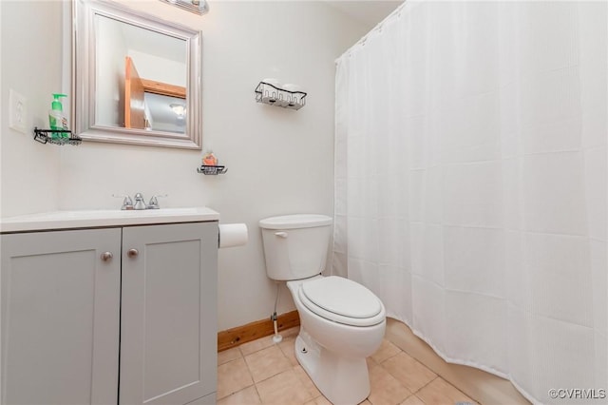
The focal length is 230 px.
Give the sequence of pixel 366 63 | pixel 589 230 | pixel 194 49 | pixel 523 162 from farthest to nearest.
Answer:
pixel 366 63 → pixel 194 49 → pixel 523 162 → pixel 589 230

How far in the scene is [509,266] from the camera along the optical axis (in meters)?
0.85

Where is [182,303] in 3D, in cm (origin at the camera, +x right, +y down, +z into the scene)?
(-45, 38, 86)

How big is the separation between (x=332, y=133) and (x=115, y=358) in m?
1.66

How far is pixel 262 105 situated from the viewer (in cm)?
146

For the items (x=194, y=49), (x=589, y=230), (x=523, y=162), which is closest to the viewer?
(x=589, y=230)

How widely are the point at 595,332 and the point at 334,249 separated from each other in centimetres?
123

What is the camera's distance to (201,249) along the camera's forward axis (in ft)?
2.91

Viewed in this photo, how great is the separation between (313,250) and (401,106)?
95 cm

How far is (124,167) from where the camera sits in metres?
1.12

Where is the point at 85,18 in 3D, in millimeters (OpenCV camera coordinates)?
(-1001, -844, 1058)

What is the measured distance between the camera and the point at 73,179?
3.41 ft

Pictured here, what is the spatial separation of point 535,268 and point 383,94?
1.10m

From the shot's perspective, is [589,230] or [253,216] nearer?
[589,230]

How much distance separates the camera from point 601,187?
642 mm

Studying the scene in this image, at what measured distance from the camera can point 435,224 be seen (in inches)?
42.8

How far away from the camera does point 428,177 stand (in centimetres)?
112

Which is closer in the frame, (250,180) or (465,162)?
(465,162)

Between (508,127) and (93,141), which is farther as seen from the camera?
(93,141)

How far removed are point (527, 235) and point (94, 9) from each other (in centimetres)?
203

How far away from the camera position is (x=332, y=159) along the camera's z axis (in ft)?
5.74

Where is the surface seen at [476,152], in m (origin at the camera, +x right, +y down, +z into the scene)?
(0.70, -0.20, 0.94)

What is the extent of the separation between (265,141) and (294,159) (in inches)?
9.2
